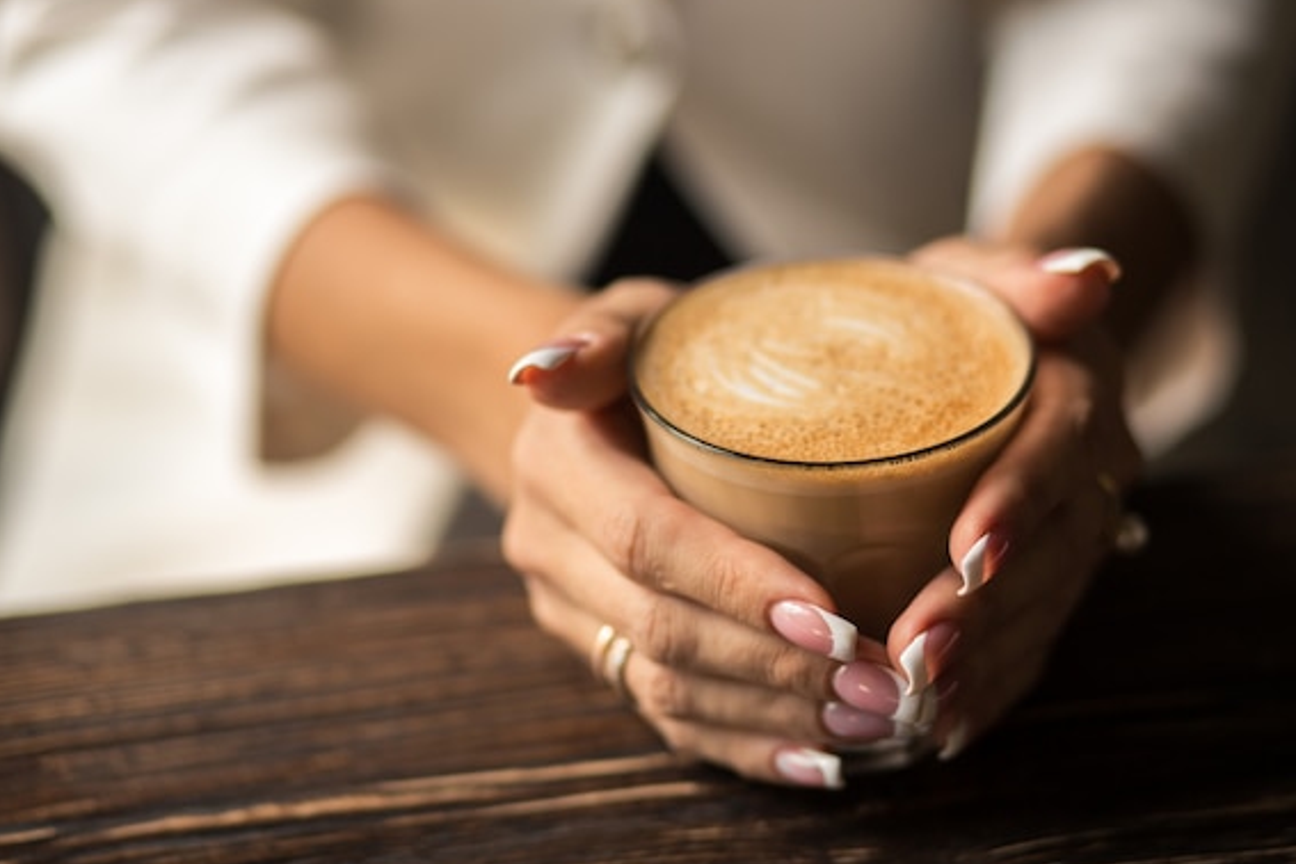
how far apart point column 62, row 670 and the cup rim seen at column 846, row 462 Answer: That's roughly 21.7 cm.
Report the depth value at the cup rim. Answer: Roughly 43.6 cm.
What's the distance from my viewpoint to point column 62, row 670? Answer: Close to 52.5 cm.
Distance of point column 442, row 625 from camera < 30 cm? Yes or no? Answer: no
